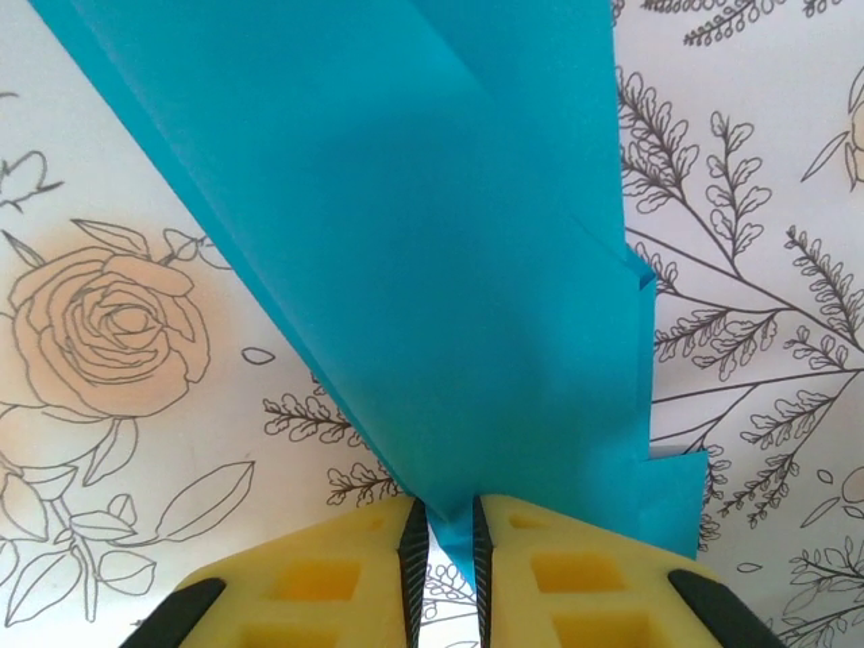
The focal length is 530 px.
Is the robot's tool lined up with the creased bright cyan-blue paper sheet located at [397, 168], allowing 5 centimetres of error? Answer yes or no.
no

